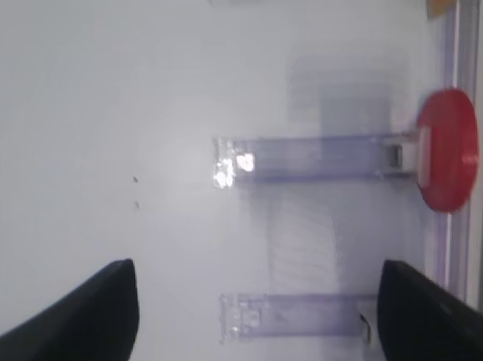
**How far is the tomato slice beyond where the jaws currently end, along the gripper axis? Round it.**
5 inches

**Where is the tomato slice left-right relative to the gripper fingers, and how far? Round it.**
5 inches to the right

